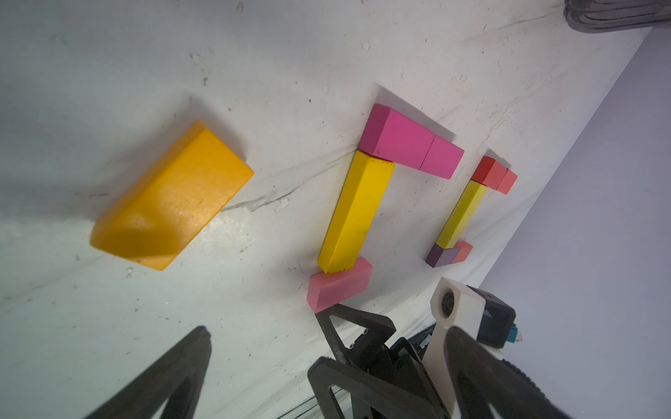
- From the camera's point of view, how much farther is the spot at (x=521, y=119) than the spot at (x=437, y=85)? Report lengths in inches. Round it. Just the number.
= 5
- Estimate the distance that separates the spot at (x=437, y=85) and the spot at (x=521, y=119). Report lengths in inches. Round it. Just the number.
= 8
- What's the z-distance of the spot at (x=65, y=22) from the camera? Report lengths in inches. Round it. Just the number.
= 3
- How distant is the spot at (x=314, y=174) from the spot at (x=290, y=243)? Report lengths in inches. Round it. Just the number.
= 2
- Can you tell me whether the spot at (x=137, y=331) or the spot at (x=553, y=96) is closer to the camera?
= spot at (x=137, y=331)
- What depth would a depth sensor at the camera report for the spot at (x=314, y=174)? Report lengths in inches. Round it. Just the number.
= 6
